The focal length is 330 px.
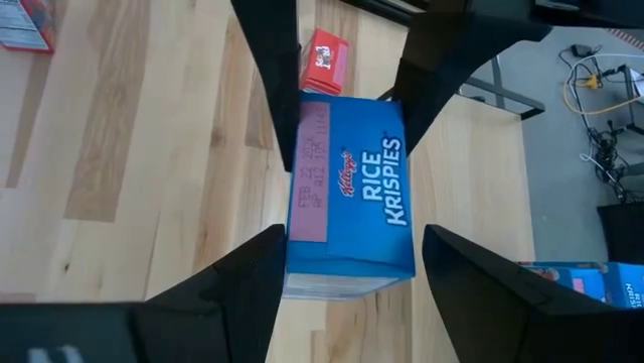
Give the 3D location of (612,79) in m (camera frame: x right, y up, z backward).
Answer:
(2.410, 0.882, -2.711)

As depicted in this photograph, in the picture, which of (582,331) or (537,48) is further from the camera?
(537,48)

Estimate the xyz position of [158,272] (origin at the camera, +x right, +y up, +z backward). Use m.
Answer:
(-0.189, -0.100, -0.364)

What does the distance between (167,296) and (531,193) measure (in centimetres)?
232.2

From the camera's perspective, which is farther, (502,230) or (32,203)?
(502,230)

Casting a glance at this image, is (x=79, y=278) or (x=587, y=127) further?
(x=587, y=127)

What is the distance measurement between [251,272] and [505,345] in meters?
0.055

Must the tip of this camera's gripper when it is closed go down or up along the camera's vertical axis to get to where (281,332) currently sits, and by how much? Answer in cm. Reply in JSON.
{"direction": "down", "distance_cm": 16.7}

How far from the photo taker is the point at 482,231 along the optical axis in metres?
0.381

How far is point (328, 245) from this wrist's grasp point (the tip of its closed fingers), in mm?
10

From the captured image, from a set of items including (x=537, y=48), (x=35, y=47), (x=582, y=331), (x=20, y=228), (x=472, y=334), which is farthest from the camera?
(x=537, y=48)

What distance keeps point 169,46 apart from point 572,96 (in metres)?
2.896

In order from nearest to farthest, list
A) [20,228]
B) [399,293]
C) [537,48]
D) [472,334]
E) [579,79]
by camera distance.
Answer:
[472,334] → [20,228] → [399,293] → [537,48] → [579,79]

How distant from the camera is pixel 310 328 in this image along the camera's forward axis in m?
0.423

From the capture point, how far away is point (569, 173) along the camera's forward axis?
2.190 m

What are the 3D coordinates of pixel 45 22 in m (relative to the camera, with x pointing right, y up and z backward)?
(-0.299, 0.172, -0.344)

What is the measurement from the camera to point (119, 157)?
0.371m

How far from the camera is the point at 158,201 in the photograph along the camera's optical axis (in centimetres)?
37.9

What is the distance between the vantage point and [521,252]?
0.401 metres

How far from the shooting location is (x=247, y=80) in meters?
0.456

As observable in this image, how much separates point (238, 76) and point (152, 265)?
26.8 cm

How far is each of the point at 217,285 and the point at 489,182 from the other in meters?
0.408

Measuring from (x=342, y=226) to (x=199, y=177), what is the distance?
0.336 metres

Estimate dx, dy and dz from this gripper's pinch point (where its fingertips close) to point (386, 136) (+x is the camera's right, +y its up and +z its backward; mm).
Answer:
(13, 37, -18)

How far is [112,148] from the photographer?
370 millimetres

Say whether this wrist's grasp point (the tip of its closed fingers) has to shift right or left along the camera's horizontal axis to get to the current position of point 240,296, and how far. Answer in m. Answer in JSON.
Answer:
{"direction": "left", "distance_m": 0.028}

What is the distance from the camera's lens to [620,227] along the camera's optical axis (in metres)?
2.145
